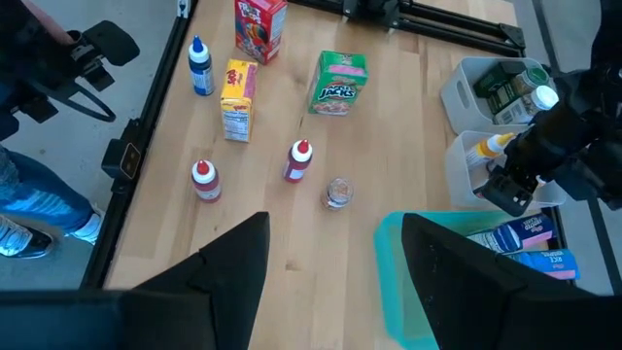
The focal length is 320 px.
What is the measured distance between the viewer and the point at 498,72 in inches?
24.19

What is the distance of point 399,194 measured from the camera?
552 millimetres

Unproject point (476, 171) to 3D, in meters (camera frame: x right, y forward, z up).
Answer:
(0.320, 0.601, 0.003)

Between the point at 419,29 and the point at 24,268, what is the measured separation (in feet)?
4.796

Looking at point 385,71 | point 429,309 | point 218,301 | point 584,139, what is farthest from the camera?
point 385,71

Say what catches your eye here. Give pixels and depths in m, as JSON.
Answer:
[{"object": "person", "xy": [30, 194], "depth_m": 0.741}]

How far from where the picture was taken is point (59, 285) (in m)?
1.100

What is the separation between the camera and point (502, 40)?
2.444 ft

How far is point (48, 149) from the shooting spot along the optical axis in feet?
4.210

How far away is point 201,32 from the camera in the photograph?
0.597 m

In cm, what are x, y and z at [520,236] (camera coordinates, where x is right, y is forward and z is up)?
(28.2, 41.8, -8.5)

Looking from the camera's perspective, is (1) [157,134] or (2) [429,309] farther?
(1) [157,134]

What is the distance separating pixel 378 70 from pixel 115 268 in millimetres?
574

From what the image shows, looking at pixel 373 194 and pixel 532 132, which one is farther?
pixel 373 194

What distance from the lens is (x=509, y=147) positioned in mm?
443

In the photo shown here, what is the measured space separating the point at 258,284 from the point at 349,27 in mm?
685

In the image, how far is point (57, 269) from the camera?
3.666ft

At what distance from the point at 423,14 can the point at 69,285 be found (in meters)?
1.399
